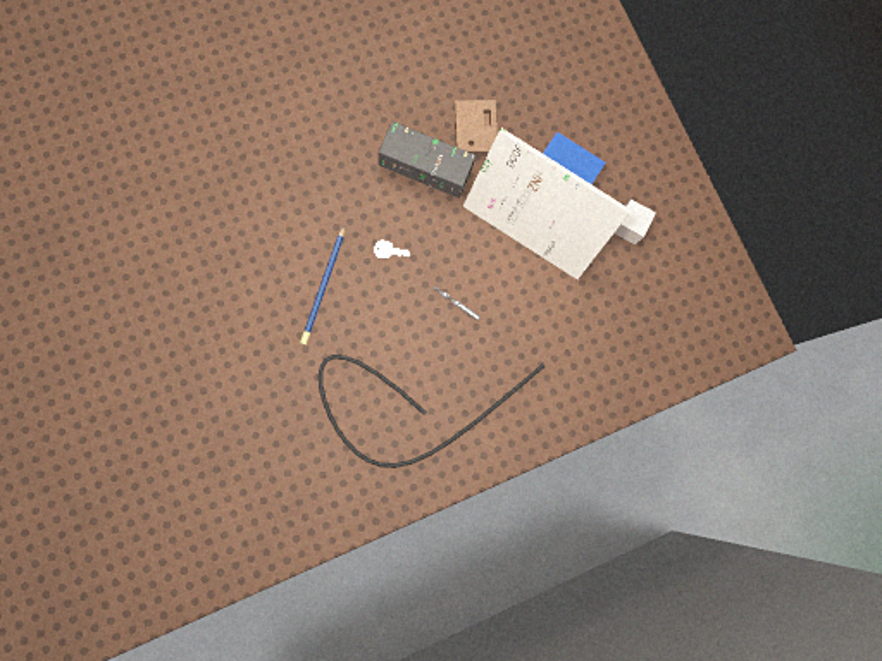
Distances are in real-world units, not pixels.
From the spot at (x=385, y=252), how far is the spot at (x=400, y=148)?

12.1 centimeters.

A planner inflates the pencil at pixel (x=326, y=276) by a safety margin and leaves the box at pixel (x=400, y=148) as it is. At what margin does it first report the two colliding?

8.6 centimeters.

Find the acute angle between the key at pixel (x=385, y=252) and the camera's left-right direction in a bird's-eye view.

11°.

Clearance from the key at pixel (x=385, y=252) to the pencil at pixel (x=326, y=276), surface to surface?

3.8 centimeters.

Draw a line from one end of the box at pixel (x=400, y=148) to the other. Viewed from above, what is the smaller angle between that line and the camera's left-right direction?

22°.

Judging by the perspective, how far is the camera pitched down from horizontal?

79°.

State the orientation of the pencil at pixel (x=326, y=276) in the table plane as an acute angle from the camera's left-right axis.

73°.

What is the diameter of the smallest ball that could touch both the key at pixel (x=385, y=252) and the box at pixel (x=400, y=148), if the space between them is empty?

8.4 centimeters.

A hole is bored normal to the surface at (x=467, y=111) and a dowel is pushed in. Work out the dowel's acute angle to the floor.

90°.

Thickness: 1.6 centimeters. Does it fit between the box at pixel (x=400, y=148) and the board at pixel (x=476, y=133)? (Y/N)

N.

